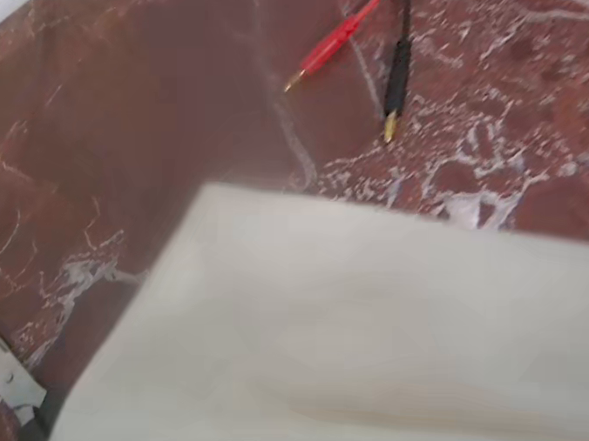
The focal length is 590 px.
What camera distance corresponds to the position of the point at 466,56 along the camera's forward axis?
0.290 m

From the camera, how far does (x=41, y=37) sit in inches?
12.59

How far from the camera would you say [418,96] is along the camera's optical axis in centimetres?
28.6

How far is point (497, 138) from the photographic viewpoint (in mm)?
276

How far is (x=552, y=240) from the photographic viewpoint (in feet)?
0.854

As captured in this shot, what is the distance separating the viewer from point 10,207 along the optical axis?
0.284m

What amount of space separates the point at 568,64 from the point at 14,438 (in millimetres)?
285

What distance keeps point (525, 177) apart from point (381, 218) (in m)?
0.058

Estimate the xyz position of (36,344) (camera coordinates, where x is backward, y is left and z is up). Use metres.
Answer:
(-0.260, 0.121, -0.055)

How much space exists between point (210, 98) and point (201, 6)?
57 mm

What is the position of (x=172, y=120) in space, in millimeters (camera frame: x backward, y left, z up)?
(-293, 64, 48)

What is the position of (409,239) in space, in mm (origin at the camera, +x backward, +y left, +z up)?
(-263, -43, -6)

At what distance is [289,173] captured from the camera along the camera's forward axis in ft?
0.913

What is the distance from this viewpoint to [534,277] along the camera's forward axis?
25.5cm

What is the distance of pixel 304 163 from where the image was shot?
0.917 feet

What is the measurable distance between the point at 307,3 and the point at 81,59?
0.128 metres

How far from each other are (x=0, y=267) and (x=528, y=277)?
0.761 ft
